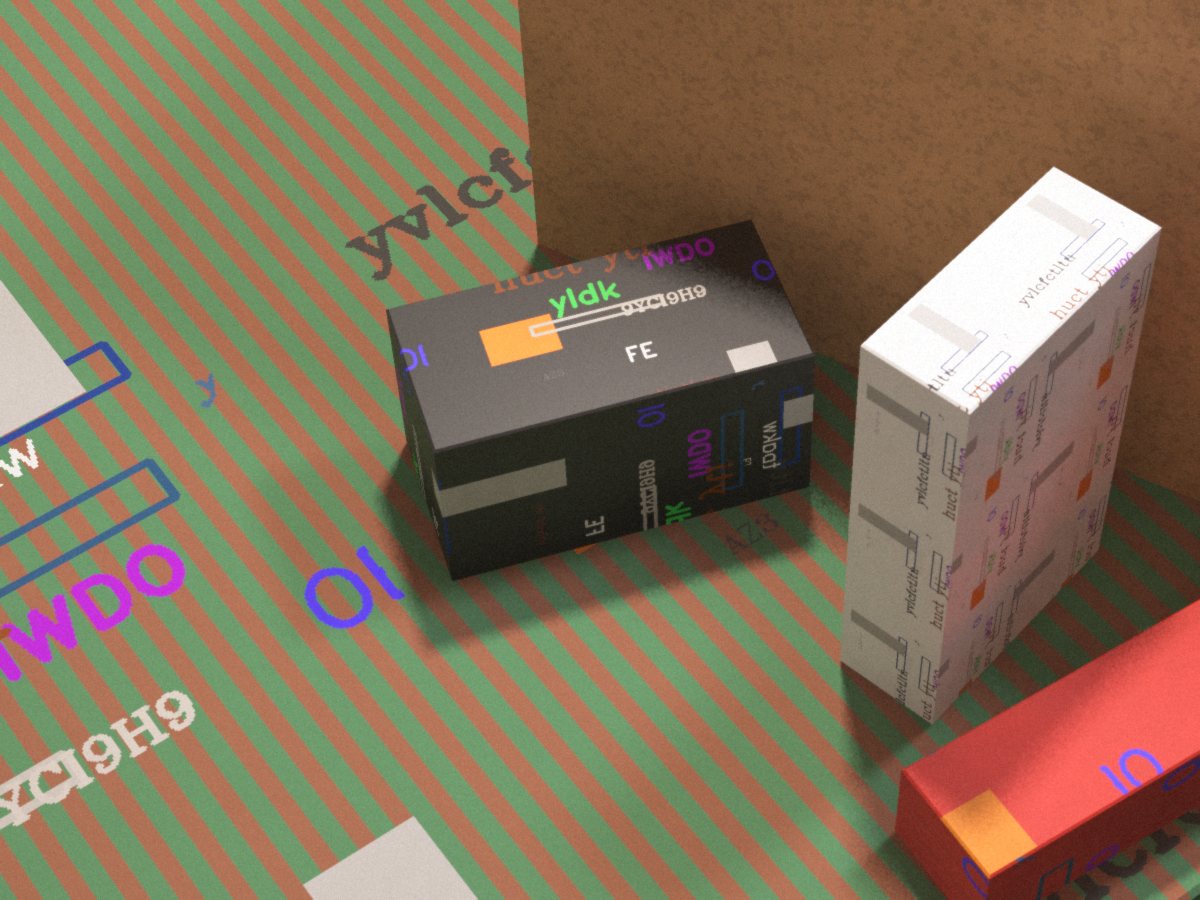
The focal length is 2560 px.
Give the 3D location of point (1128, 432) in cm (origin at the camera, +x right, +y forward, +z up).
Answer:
(17.8, 85.9, 0.6)

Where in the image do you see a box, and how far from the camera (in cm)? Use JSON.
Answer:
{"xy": [604, 397], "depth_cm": 81.2}

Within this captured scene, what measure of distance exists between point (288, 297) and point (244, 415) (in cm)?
5.7

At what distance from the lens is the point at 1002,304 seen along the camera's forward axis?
0.714 meters

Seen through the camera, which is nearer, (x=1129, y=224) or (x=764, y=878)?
(x=1129, y=224)

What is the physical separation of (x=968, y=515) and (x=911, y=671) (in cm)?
8.5

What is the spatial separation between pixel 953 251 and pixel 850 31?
3.52 inches

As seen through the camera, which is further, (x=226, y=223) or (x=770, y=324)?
(x=226, y=223)

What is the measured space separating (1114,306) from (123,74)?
0.452 m

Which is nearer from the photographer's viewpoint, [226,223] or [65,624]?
[65,624]

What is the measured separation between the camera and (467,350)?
2.711 ft

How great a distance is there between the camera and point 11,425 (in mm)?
906

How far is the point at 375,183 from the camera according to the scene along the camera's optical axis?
97.4cm

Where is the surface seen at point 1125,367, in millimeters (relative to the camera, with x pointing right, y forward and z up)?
(159, 773, 25)

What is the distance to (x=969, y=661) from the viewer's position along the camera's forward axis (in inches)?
31.86

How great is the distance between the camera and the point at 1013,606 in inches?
32.06

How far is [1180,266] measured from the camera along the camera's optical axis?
0.790m

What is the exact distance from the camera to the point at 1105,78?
75.0cm
